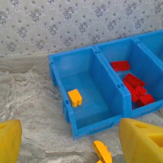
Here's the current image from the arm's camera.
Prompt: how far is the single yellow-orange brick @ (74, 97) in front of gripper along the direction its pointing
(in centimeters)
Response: 31.5 cm

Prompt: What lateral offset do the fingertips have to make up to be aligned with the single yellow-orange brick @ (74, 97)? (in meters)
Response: 0.017 m to the right

